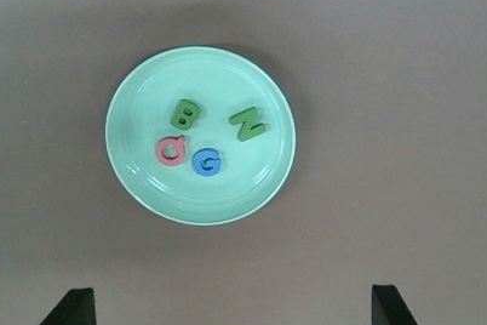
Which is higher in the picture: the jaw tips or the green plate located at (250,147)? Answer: the green plate located at (250,147)
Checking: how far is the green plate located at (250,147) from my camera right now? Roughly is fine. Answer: about 0.51 m
